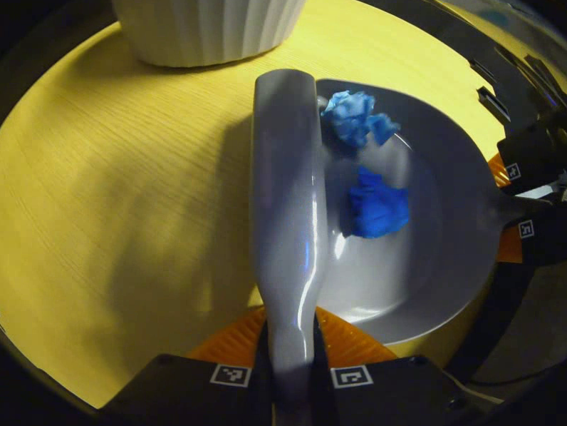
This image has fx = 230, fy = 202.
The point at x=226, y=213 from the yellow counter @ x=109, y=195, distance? ~11.1 centimetres
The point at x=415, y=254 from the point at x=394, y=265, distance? ~2.6 centimetres
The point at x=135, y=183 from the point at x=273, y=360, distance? ~17.7 centimetres
